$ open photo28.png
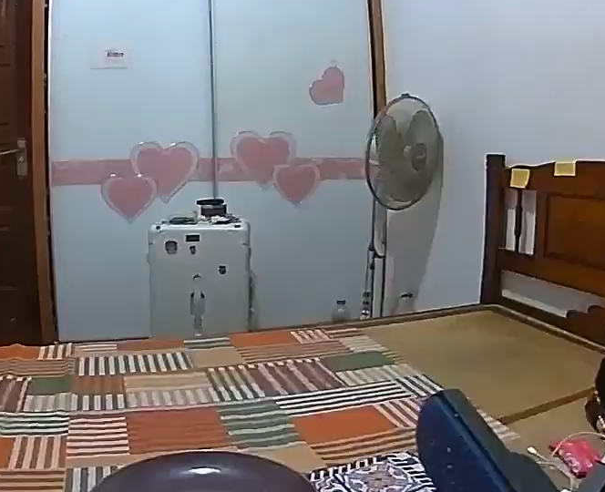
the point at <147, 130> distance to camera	222 cm
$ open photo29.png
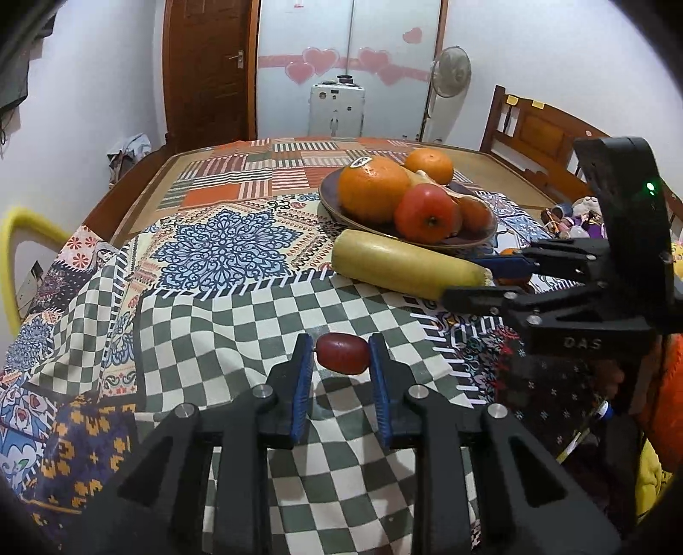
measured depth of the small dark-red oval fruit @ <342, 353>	11 cm
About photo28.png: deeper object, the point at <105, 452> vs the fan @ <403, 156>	the fan @ <403, 156>
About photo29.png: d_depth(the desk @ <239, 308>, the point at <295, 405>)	10 cm
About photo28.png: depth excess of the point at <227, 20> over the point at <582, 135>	75 cm
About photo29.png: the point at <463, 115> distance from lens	160 cm
